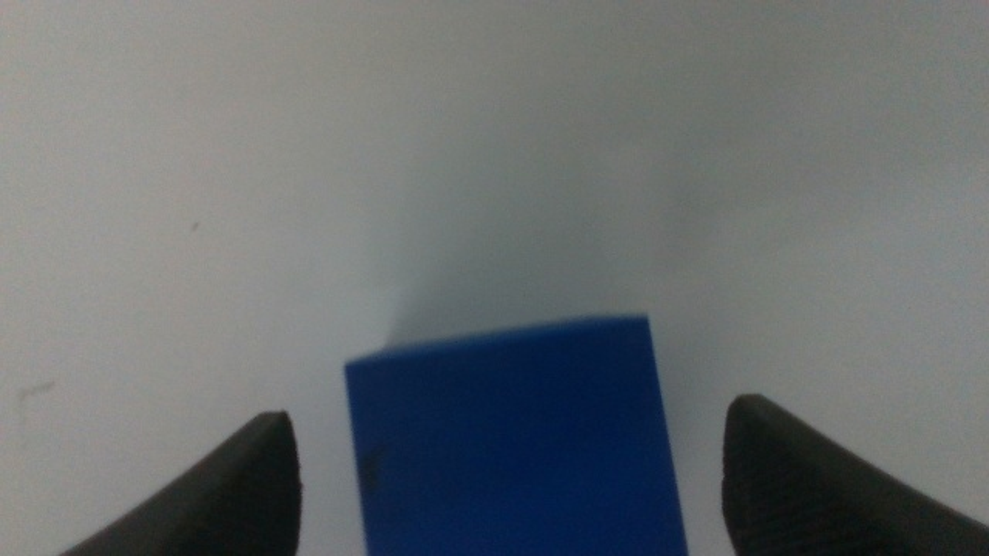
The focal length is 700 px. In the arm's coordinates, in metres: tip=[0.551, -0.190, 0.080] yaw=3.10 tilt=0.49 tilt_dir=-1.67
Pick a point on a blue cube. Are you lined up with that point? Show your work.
Blue cube: at (518, 436)
Where the gripper would land: (523, 447)
Gap right in the picture ≈ -0.001 m
Gap up in the picture ≈ 0.001 m
Picture right, in the arm's axes = (cos(yaw), sin(yaw)) = (cos(3.10), sin(3.10)) = (-0.999, 0.042)
Picture up, in the arm's axes = (-sin(yaw), cos(yaw)) = (-0.042, -0.999)
Move = gap right × picture right + gap up × picture up = -0.001 × (-0.999, 0.042) + 0.001 × (-0.042, -0.999) = (0.001, -0.001) m
New position = tip + move = (0.551, -0.190) + (0.001, -0.001) = (0.552, -0.191) m
Length of the move = √(0.001² + (-0.001)²) = 0.001 m
Lined up (within 0.02 m)? 0.001 < 0.02, so yes
